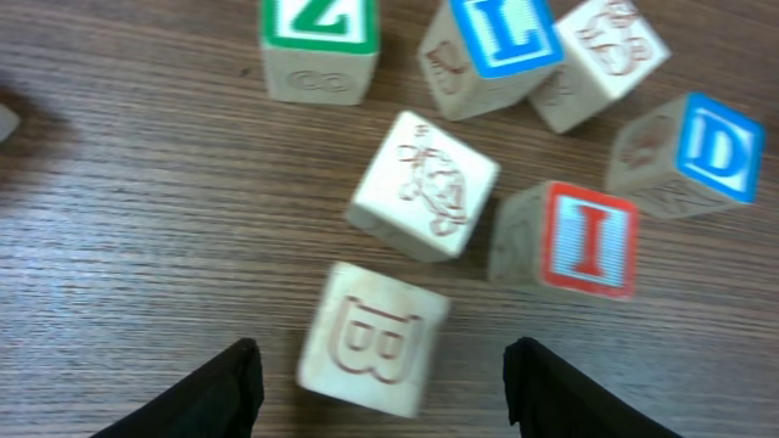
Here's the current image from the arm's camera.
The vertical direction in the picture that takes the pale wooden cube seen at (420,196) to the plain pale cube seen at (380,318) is down.
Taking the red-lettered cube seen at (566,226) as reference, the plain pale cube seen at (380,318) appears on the left side in the photo.
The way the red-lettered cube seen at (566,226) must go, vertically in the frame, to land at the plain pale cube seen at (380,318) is down.
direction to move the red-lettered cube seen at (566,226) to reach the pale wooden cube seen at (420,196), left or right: left
